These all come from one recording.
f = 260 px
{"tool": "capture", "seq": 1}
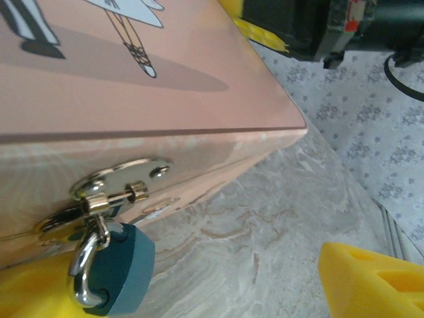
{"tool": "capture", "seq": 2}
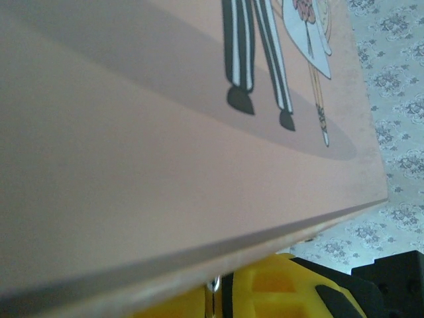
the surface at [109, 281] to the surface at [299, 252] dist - 0.736 meters
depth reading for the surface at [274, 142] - 0.086 meters
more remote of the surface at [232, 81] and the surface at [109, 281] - the surface at [232, 81]
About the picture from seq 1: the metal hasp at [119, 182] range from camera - 0.066 meters
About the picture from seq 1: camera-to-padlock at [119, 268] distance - 0.073 meters
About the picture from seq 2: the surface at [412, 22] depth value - 0.513 meters
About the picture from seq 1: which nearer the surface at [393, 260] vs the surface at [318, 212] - the surface at [393, 260]
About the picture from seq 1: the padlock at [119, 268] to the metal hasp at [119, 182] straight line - 0.026 meters
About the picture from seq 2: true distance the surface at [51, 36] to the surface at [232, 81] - 0.045 meters
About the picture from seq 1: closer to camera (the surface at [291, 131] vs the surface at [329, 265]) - the surface at [329, 265]
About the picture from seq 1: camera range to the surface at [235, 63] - 0.122 meters
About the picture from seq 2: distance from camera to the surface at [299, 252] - 0.691 meters
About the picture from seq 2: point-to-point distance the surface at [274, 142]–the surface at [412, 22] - 0.631 meters
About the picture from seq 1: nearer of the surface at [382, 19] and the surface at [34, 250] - the surface at [34, 250]
